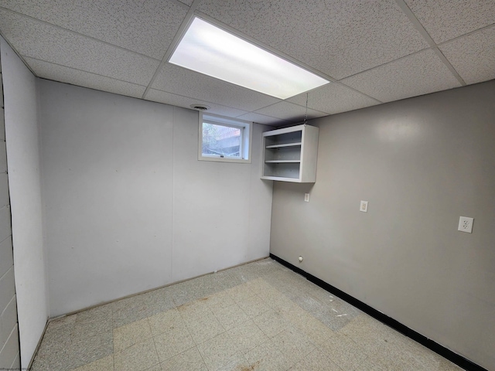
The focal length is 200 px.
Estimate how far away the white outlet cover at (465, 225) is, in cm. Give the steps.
Opposite edges: (467, 216), (464, 232)
True span ≈ 12.8 cm
Span in the image = √((467 - 464)² + (232 - 216)²) = 16 px
Distance = focal length · true span / span in the image = 200 · 12.8 / 16 = 160.0 cm
